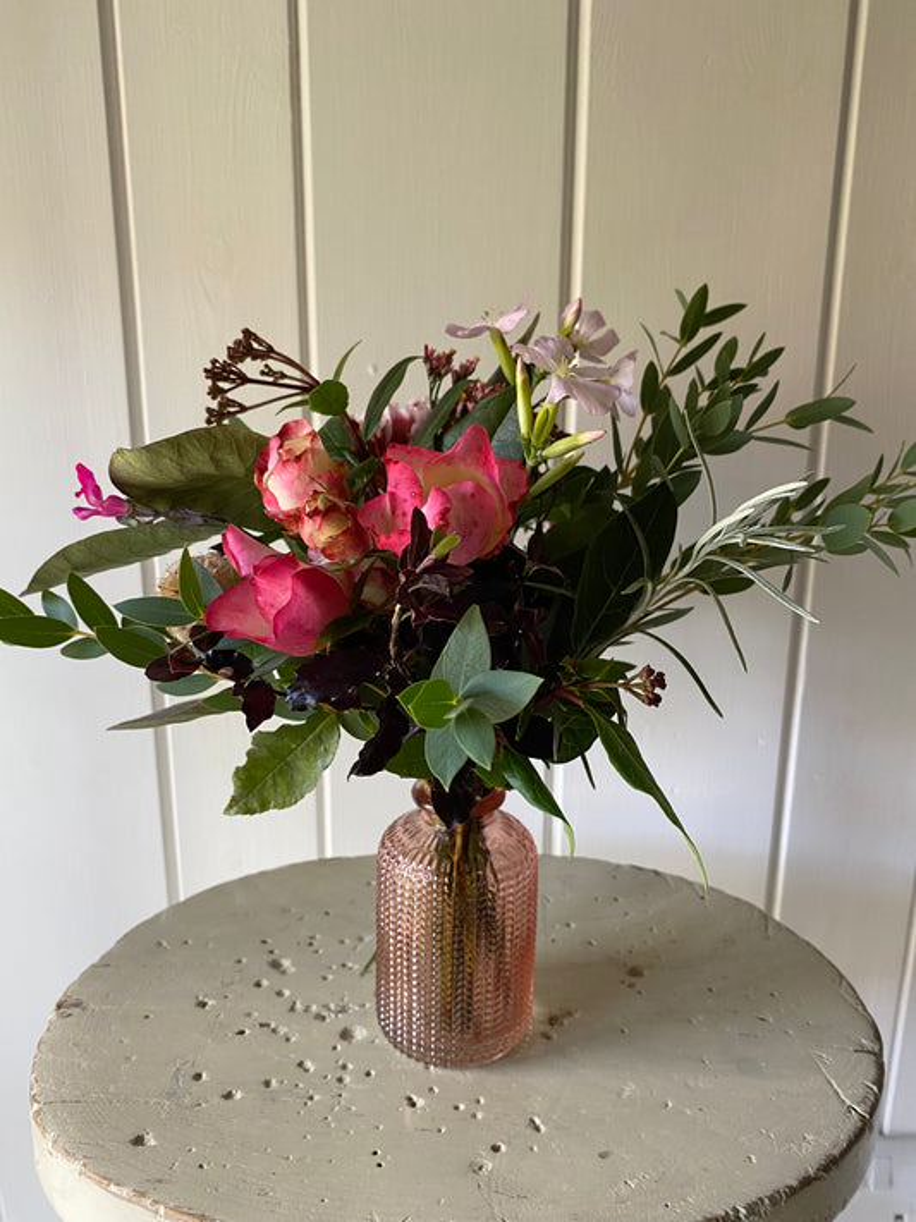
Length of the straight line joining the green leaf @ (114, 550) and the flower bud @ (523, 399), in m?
0.172 m
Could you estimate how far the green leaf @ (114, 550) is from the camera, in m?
0.653 m
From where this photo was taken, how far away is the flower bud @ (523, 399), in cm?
60.4 cm
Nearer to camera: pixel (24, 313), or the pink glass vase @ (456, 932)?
the pink glass vase @ (456, 932)
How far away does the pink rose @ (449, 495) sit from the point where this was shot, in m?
0.578 m
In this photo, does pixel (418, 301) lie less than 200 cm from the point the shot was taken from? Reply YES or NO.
YES
